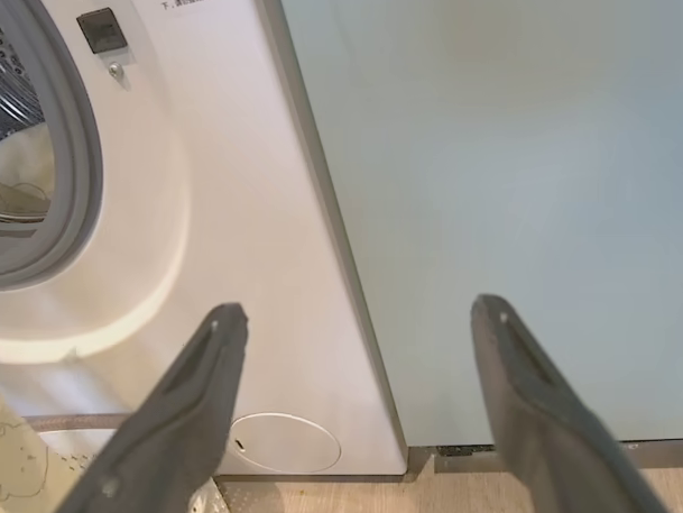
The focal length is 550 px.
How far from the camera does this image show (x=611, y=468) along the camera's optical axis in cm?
6.6

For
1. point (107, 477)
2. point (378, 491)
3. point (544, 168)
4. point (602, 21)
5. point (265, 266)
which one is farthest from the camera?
point (378, 491)

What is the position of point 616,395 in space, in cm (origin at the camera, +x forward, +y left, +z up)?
(43.0, -22.2, -11.3)

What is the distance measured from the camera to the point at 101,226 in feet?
1.354

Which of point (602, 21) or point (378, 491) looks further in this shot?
point (378, 491)

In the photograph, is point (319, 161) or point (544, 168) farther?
point (319, 161)

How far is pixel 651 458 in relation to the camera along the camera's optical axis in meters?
0.502

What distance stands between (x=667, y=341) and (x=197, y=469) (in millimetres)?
398

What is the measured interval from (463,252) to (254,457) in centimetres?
33.9

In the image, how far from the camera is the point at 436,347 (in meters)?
0.418

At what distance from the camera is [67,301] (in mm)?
474

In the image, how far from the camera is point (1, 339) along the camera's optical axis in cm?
51.7

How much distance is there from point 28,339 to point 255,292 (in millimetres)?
254

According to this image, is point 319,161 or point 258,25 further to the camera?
point 319,161

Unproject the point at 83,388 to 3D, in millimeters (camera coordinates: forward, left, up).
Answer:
(523, 242, -126)

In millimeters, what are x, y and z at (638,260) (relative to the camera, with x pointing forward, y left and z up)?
(341, -192, -4)

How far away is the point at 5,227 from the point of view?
0.511m

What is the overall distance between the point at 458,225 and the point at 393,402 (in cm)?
21.4

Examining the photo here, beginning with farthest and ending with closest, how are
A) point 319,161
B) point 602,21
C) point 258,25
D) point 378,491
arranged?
point 378,491 > point 319,161 > point 258,25 > point 602,21

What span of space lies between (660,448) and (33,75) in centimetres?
58.3

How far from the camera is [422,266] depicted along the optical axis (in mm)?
368

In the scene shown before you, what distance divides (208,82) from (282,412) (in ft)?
1.029

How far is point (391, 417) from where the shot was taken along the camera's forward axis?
496mm
